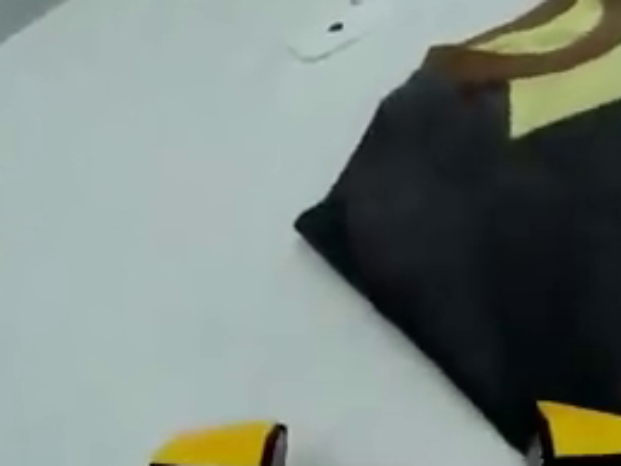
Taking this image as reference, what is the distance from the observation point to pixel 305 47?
295 mm

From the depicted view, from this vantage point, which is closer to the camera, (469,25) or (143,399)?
(143,399)

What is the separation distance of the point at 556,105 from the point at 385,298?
0.362 ft

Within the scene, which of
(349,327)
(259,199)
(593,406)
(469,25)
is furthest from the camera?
(469,25)

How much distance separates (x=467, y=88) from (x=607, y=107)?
0.204 ft

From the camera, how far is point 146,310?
0.20 metres

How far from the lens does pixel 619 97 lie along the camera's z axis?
0.583 feet

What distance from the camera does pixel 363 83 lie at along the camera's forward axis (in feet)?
0.82

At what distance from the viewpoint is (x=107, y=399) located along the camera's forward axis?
17.3 centimetres

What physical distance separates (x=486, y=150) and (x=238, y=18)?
0.854ft

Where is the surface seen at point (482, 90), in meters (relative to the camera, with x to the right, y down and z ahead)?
(0.073, -0.061, 0.206)

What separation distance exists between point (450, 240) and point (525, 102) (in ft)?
0.26

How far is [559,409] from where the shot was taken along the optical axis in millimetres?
94

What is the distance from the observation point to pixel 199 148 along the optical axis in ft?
0.85

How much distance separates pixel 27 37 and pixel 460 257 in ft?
2.40

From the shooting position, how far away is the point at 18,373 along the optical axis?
198mm

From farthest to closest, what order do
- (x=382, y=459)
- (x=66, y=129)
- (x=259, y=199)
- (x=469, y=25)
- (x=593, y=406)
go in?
1. (x=66, y=129)
2. (x=469, y=25)
3. (x=259, y=199)
4. (x=382, y=459)
5. (x=593, y=406)

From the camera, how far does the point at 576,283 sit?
0.13 metres

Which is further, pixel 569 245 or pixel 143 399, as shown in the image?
pixel 143 399

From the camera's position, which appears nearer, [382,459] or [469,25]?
[382,459]

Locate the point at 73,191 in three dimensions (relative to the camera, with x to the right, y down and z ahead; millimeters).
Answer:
(-139, -21, 277)

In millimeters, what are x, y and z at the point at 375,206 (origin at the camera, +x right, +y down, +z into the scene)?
(23, -9, 180)

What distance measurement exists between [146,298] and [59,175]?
14.8cm
